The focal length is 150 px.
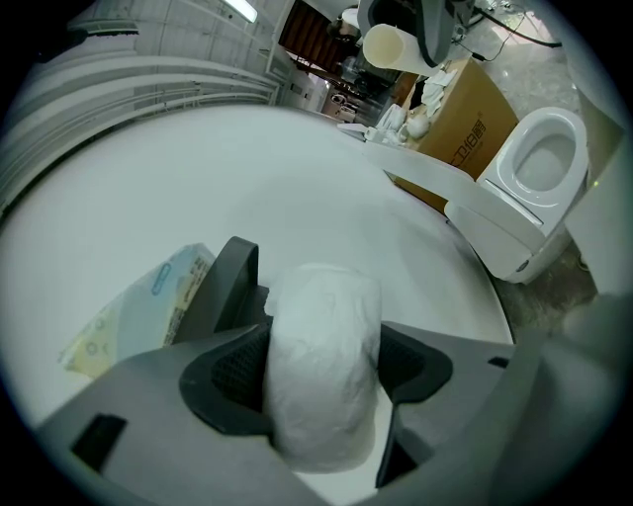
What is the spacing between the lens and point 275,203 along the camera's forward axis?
28.3 centimetres

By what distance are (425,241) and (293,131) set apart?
0.888 metres

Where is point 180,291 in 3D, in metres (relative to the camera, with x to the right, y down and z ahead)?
(-0.085, 0.024, 0.073)

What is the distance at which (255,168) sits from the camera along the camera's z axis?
13.40 inches

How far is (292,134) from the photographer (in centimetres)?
67.4

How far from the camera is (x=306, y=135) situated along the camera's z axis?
74.0 cm

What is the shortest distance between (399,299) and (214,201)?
37.7 cm

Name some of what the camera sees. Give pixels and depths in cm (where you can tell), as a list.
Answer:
- roll (321, 366)
- holder (226, 288): 9.5 cm

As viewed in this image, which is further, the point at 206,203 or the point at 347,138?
the point at 347,138

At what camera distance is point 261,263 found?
0.654ft

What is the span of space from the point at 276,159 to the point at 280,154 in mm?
59

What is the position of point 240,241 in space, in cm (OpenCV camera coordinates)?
(-6.4, -1.0, 11.9)

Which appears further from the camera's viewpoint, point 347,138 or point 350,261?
point 347,138

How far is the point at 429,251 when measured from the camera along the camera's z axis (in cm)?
37.6

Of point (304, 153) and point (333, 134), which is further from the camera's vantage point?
point (333, 134)

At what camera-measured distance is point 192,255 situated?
7.9 cm

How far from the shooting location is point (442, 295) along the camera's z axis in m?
0.284

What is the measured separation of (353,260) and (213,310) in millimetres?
221
